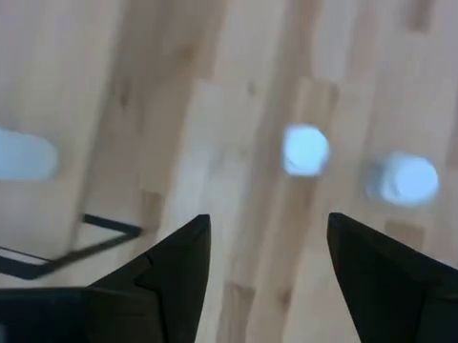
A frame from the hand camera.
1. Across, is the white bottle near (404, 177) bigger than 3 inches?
No
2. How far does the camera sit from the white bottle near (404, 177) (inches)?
11.0
